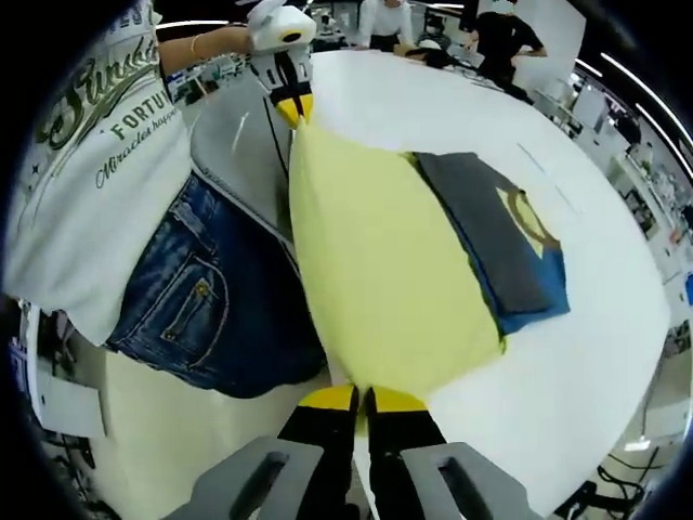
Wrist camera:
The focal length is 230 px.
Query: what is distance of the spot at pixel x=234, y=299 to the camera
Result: The spot at pixel x=234, y=299 sits about 209 millimeters away.
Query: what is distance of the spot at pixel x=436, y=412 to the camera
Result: The spot at pixel x=436, y=412 sits about 196 millimeters away.
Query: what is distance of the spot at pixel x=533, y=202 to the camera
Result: The spot at pixel x=533, y=202 sits about 327 millimeters away.
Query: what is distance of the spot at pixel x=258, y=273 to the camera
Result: The spot at pixel x=258, y=273 sits about 250 millimeters away.
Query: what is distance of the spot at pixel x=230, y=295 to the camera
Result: The spot at pixel x=230, y=295 sits about 201 millimeters away.
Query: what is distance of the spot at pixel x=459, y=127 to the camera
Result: The spot at pixel x=459, y=127 sits about 431 millimeters away.
